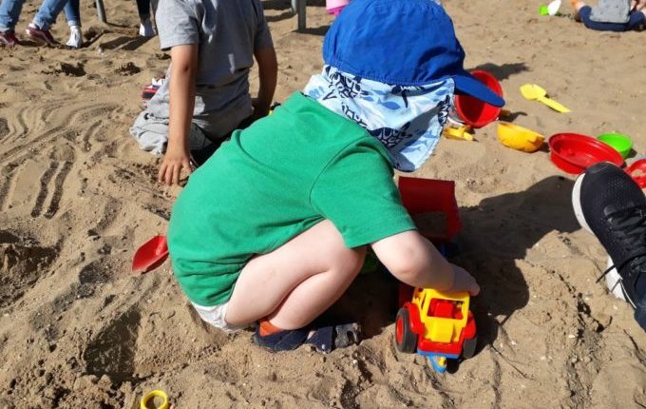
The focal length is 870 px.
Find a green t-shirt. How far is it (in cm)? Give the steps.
Position in the image: (280, 196)
Opposite edges: (168, 245), (383, 146)
Span in the image = sqrt((383 - 168)**2 + (245 - 146)**2) = 237 px
Physical span ~ 29.1 cm
Distance = focal length * physical span / span in the image = 870 * 29.1 / 237 = 106.8 cm
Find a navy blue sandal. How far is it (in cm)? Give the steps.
Position in the image: (316, 338)
Opposite edges: (254, 340), (360, 334)
Span in the image = sqrt((360 - 254)**2 + (340 - 334)**2) = 106 px
Physical span ~ 14.7 cm
Distance = focal length * physical span / span in the image = 870 * 14.7 / 106 = 120.7 cm
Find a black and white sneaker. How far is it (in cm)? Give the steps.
Position in the image: (616, 225)
Opposite edges: (595, 165), (644, 328)
Span in the image = sqrt((644 - 595)**2 + (328 - 165)**2) = 170 px
Physical span ~ 26.2 cm
Distance = focal length * physical span / span in the image = 870 * 26.2 / 170 = 134.1 cm
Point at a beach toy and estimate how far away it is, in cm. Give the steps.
Position in the image: (436, 326)
Opposite edges: (397, 312), (477, 342)
Span in the image = sqrt((477 - 397)**2 + (342 - 312)**2) = 85 px
Physical span ~ 11.3 cm
Distance = focal length * physical span / span in the image = 870 * 11.3 / 85 = 115.7 cm
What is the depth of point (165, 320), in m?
1.244
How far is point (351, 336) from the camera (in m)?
1.220
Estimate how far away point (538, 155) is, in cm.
172.5
